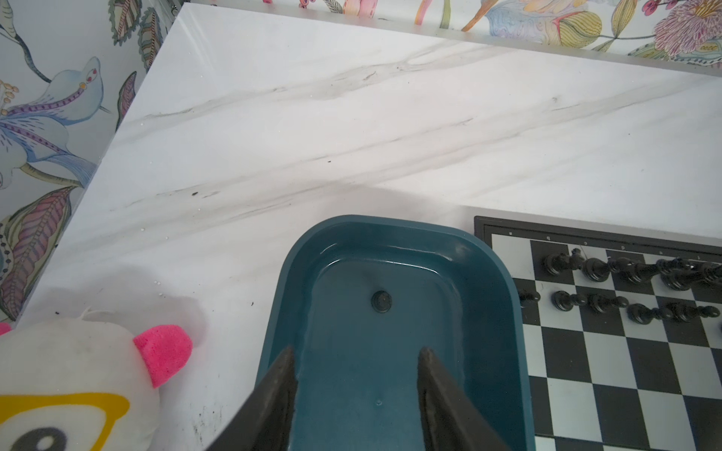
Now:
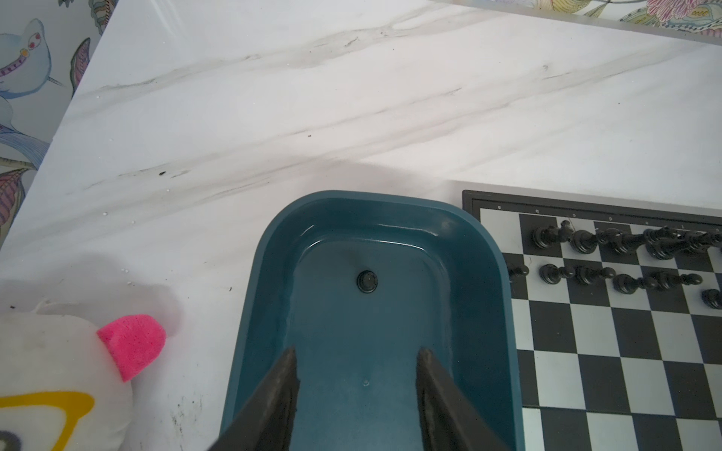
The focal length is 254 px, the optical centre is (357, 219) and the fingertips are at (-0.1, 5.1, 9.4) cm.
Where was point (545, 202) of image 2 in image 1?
[556, 229]
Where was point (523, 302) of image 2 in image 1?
[535, 328]
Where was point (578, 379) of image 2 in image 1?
[593, 410]
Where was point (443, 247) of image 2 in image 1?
[456, 271]
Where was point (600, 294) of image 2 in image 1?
[614, 323]
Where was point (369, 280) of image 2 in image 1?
[383, 300]
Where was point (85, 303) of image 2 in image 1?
[121, 312]
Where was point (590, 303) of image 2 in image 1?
[605, 332]
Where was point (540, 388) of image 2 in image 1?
[554, 417]
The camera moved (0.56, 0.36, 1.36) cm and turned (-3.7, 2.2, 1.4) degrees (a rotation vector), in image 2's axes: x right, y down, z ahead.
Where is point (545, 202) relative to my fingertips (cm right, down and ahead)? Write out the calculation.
In image 1: (556, 229)
Lens distortion: small
With the camera's turn undone = (556, 229) rotated by (3.7, -2.2, -1.4) degrees = (541, 208)
Shift in y = 208 − 202 = 6 px, too small to triangulate
Estimated depth ≈ 23.2 cm
Right of the camera = (x − centre x) × depth / focal length = (545 − 357) × 23.2 / 254 = 17.2 cm
Down from the camera = (y − centre y) × depth / focal length = (202 − 219) × 23.2 / 254 = -1.6 cm
From the fingertips = (right, down, depth) − fingertips = (17.2, -1.6, 23.2) − (-0.1, 5.1, 9.4) = (17.3, -6.7, 13.8) cm
Between the fingers? no
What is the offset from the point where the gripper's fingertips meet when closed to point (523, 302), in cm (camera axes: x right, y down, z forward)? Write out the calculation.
In image 1: (535, 328)
Lens distortion: small
With the camera's turn undone = (535, 328) rotated by (3.7, -2.2, -1.4) degrees = (519, 303)
Shift in x = 519 − 523 = -4 px, too small to triangulate
Estimated depth ≈ 20.7 cm
Right of the camera ≈ 13.6 cm
Down from the camera ≈ 6.4 cm
From the fingertips = (right, down, depth) − fingertips = (13.6, 6.4, 20.7) − (-0.1, 5.1, 9.4) = (13.7, 1.3, 11.3) cm
Between the fingers? no
